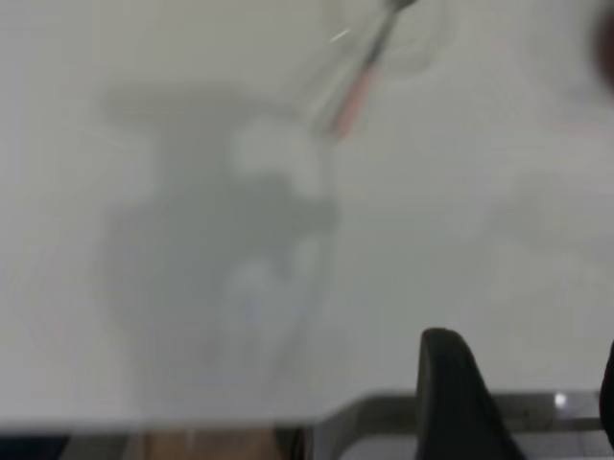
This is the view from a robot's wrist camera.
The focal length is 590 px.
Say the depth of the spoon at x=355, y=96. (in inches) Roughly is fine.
approximately 17 inches
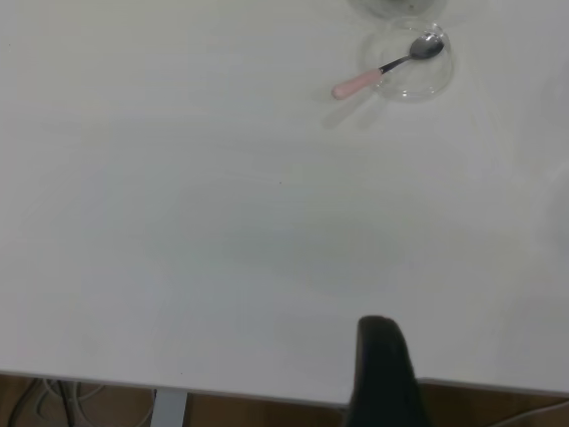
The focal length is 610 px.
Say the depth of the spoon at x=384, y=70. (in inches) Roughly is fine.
approximately 23 inches
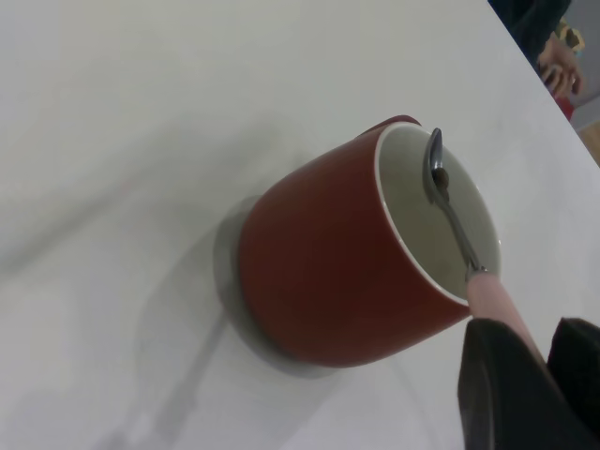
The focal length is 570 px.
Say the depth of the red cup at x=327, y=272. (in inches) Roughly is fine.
approximately 8 inches
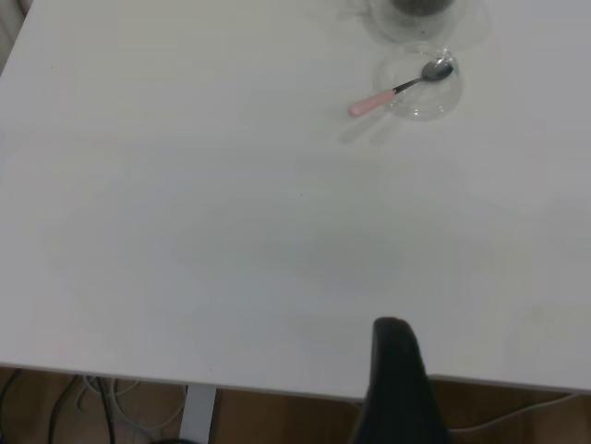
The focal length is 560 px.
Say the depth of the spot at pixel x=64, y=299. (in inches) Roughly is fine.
approximately 19 inches
